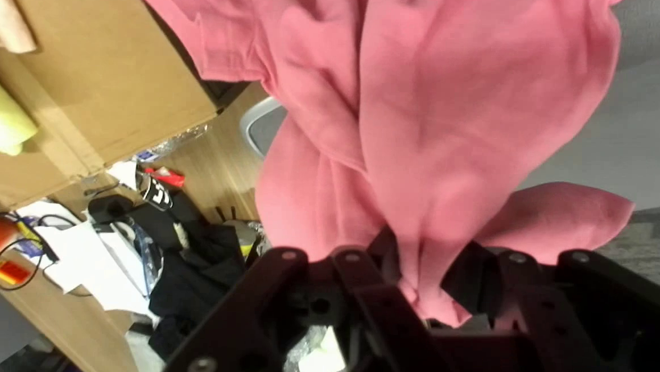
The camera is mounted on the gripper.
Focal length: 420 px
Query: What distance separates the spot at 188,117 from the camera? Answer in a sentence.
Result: Relative to the camera, the spot at 188,117 sits at a depth of 370 millimetres.
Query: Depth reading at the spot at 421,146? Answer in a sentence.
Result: By my estimate, the spot at 421,146 is 153 millimetres from the camera.
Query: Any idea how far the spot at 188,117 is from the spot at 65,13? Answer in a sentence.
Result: The segment joining the spot at 188,117 and the spot at 65,13 has a length of 121 millimetres.
